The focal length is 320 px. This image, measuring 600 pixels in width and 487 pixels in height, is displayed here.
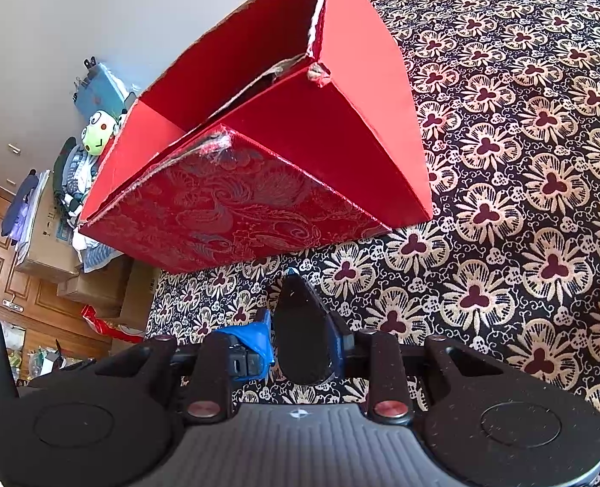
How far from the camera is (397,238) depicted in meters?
0.187

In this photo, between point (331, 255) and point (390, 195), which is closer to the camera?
point (390, 195)

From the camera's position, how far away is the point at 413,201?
0.524ft

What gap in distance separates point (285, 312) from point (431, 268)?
94mm

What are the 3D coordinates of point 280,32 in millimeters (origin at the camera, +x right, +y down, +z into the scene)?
(-17, -190, 242)

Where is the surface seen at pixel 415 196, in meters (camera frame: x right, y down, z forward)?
(0.060, -0.024, 0.156)

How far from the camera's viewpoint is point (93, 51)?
618 millimetres

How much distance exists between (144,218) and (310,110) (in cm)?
14.8

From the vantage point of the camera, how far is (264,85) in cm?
11.2

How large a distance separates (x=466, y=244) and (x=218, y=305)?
0.666 feet

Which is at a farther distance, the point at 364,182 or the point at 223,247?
the point at 223,247

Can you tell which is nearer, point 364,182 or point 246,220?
point 364,182

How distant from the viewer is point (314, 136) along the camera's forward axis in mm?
124

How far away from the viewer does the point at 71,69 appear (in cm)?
66.6

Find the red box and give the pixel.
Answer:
(257,151)

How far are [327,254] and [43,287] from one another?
241.3 centimetres

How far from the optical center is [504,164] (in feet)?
0.514

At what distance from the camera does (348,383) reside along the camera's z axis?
6.69 inches
